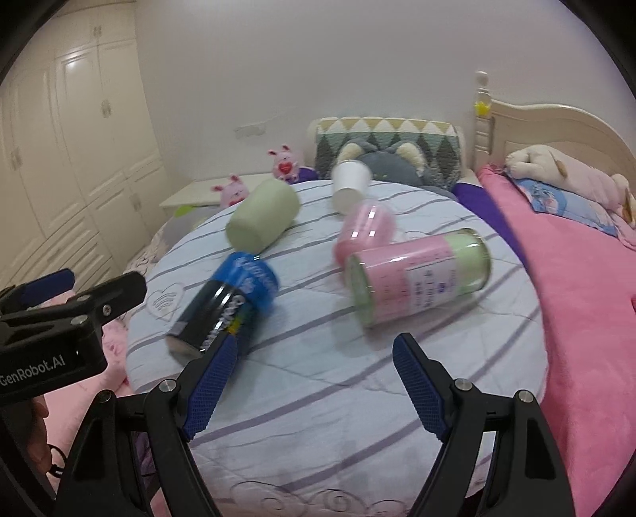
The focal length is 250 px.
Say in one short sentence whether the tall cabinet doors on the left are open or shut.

The tall cabinet doors are shut.

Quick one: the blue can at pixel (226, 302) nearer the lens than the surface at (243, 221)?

yes

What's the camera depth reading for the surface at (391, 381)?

6.7 in

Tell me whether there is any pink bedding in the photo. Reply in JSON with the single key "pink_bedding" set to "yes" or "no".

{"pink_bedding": "yes"}

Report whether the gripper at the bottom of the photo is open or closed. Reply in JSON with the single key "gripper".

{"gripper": "open"}

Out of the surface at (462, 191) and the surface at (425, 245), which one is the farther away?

the surface at (462, 191)

